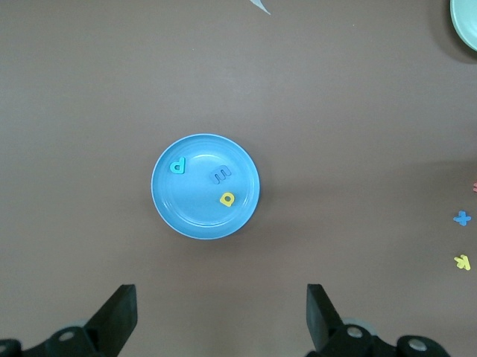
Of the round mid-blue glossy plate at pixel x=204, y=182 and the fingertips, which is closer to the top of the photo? the round mid-blue glossy plate at pixel x=204, y=182
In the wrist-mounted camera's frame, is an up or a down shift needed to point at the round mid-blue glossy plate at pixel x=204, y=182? up
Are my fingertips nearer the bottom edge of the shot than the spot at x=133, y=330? no
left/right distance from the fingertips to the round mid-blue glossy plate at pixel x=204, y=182 59mm left
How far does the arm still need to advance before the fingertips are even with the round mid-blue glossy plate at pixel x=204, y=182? 385mm
